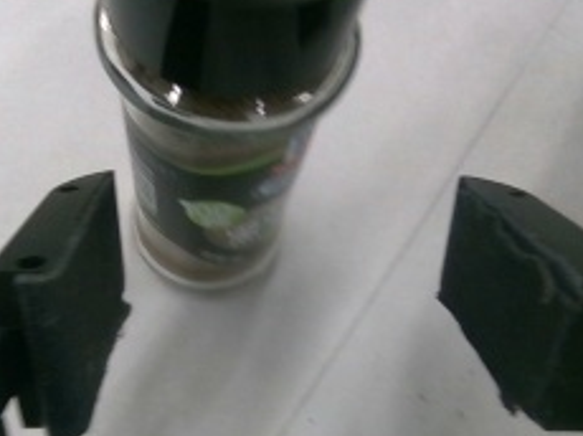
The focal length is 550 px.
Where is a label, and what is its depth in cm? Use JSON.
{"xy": [211, 206], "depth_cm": 10.5}
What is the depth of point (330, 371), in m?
0.146
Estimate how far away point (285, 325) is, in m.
0.149
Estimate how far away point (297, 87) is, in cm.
7.8
